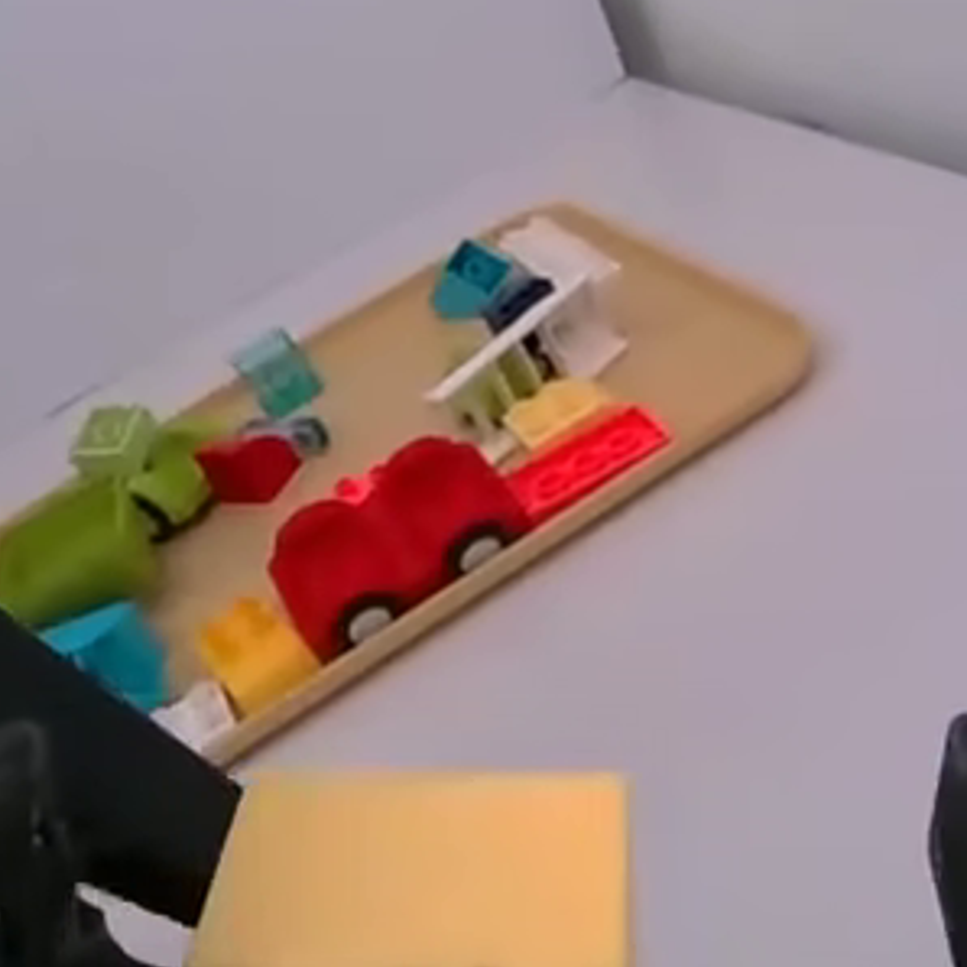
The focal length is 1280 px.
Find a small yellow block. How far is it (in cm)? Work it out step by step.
Position in the image: (251, 650)
Edge pixels: (216, 681), (289, 626)
Apparent span = √((289 - 216)² + (681 - 626)²) = 91 px
Physical span ≈ 3.3 cm
Distance = focal length × physical span / apparent span = 1280 × 3.3 / 91 = 46.4 cm
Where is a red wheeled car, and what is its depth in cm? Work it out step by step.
Position in the image: (352, 563)
Edge pixels: (286, 605), (492, 470)
Apparent span = √((492 - 286)² + (605 - 470)²) = 246 px
Physical span ≈ 9.3 cm
Distance = focal length × physical span / apparent span = 1280 × 9.3 / 246 = 48.4 cm
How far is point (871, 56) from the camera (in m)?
0.651
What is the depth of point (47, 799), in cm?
9.3
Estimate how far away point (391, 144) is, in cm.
81.4
